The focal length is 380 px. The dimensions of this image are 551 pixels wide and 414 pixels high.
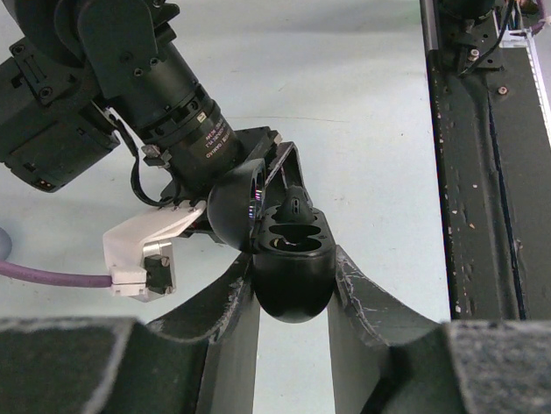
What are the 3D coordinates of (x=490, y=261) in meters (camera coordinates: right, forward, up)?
(0.205, 0.345, -0.052)

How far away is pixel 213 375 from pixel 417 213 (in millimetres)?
351

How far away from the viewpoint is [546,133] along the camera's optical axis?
1.278 feet

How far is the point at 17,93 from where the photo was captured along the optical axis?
0.708 ft

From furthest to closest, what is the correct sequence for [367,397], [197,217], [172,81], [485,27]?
[485,27] > [197,217] > [172,81] > [367,397]

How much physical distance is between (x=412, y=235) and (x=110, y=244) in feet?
0.874

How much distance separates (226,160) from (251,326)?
0.619 ft

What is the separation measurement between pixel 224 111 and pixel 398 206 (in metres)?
0.221

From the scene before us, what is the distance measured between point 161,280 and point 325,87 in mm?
300

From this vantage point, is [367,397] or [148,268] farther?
[148,268]

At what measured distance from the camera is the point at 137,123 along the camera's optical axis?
0.244m

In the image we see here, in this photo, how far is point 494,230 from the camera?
356mm

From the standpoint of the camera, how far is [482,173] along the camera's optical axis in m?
0.380

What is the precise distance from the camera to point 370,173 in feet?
1.291

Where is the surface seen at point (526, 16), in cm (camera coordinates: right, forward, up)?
(32.0, 45.4, 24.3)

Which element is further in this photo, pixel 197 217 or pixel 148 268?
pixel 197 217

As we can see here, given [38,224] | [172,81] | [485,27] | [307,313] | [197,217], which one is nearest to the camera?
[307,313]

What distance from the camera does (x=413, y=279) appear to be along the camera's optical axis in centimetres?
34.7

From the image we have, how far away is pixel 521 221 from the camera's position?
35.5 centimetres

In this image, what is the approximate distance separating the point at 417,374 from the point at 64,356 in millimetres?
36

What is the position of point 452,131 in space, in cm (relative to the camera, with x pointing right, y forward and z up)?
(19.6, 40.3, 8.4)

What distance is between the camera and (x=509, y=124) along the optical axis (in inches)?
15.67
